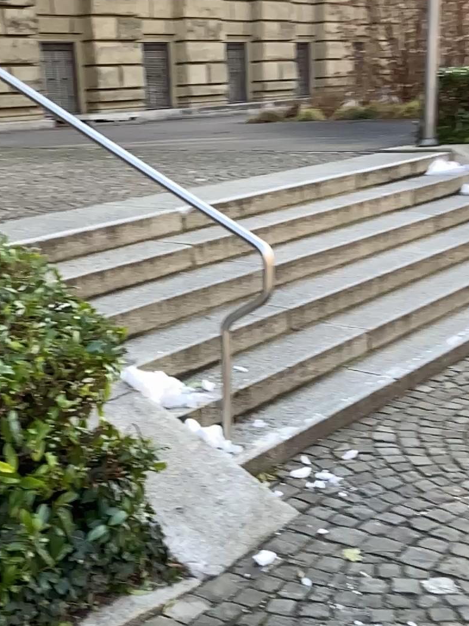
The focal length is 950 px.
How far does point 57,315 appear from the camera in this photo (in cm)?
309

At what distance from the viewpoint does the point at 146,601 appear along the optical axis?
301 centimetres

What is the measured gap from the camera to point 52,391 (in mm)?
2887

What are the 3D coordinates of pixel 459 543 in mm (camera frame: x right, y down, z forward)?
(804, 826, 3393)

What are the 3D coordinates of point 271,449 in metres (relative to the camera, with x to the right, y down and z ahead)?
(0.16, 0.59, 4.10)

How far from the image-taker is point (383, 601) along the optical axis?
302 centimetres

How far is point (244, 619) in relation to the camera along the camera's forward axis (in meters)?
2.94

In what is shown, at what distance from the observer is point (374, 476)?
13.0 feet

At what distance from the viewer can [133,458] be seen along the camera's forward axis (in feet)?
9.97

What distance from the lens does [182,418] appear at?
3.95 m

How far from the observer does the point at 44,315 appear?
3.04 meters

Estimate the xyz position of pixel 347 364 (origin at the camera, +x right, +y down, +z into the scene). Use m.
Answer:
(0.59, 0.28, 5.01)
